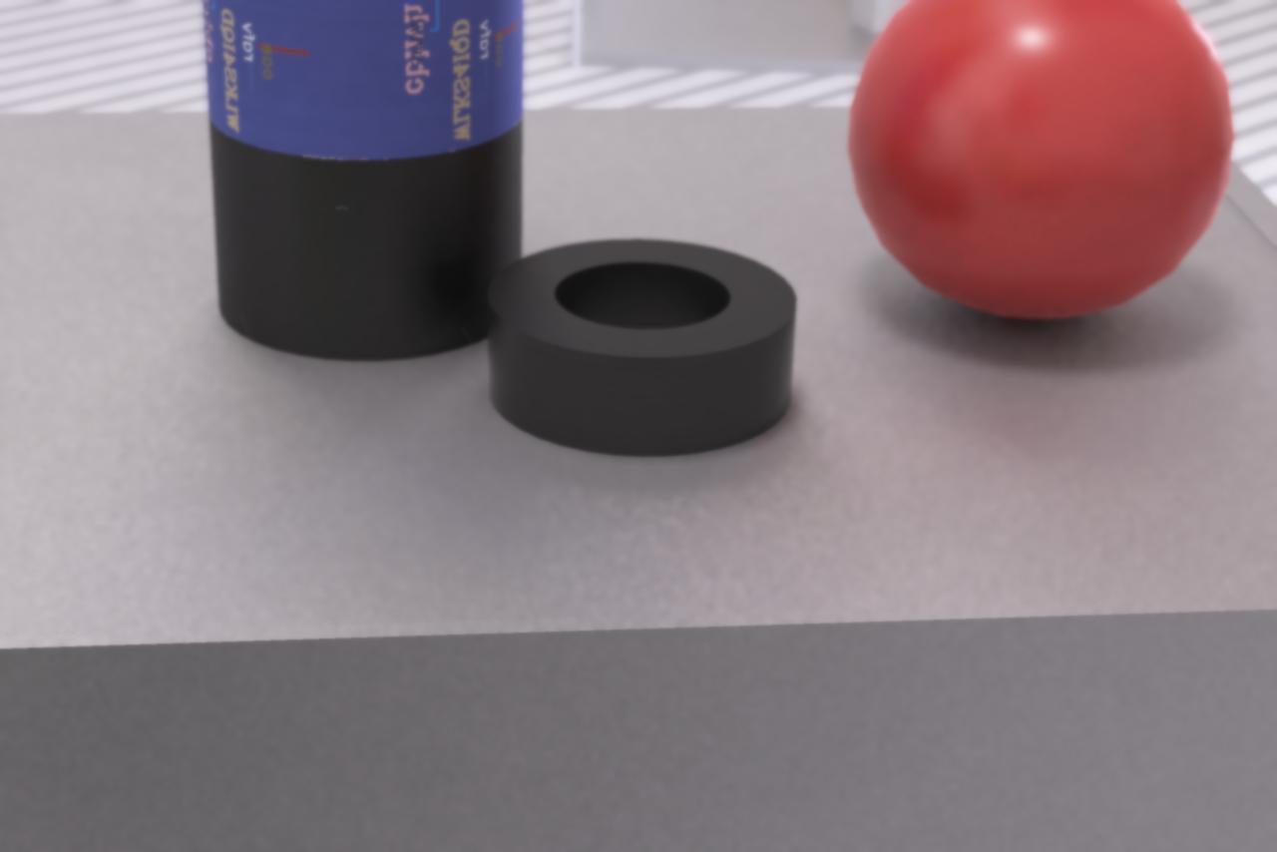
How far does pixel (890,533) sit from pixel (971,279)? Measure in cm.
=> 8.0
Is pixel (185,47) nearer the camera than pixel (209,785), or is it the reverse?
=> pixel (209,785)
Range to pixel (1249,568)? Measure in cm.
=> 39.2
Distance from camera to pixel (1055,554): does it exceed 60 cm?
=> no
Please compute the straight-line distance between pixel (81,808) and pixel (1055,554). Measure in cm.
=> 15.9
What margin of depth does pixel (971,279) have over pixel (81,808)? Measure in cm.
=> 8.8
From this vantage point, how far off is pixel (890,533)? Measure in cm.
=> 39.9
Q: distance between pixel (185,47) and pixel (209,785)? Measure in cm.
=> 215.1
